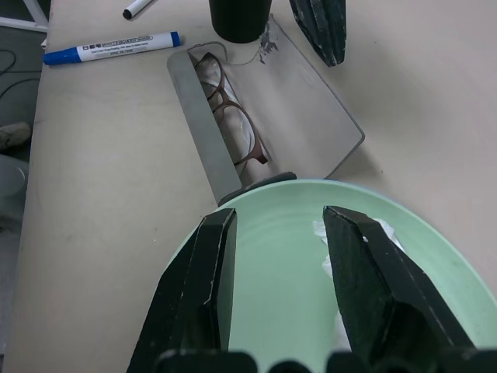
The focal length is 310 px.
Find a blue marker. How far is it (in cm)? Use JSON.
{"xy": [97, 50], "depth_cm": 25.3}
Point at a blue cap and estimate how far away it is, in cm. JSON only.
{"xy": [67, 56], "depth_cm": 24.9}
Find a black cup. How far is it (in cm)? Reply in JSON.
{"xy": [238, 19], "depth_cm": 26.2}
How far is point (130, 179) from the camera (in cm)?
20.5
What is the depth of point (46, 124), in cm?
22.2
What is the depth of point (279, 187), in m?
0.179
